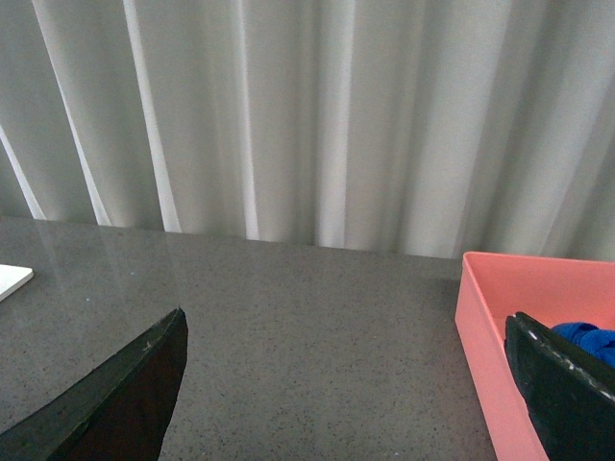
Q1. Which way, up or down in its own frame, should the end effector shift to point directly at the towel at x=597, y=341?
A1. down

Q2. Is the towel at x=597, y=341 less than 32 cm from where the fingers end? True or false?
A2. false

